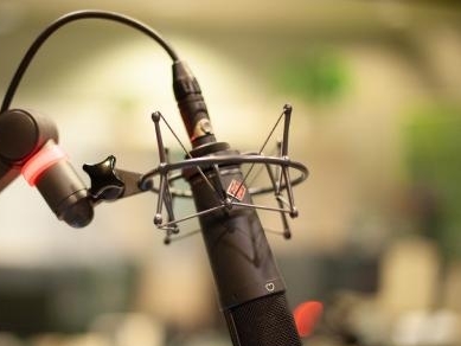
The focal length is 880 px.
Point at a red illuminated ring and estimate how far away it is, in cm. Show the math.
Location: (42, 161)
Edges: (25, 178), (58, 146)
Span in pixels = √((58 − 25)² + (178 − 146)²) = 46 px
Actual span ≈ 3.8 cm
Distance from the camera = focal length × actual span / span in pixels = 880 × 3.8 / 46 = 72.7 cm
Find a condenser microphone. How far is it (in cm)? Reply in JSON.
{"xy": [237, 249], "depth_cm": 68.0}
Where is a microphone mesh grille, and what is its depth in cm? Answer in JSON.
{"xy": [264, 338], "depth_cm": 67.2}
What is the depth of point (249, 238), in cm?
68.5
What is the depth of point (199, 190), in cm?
69.5
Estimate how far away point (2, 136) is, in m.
0.731
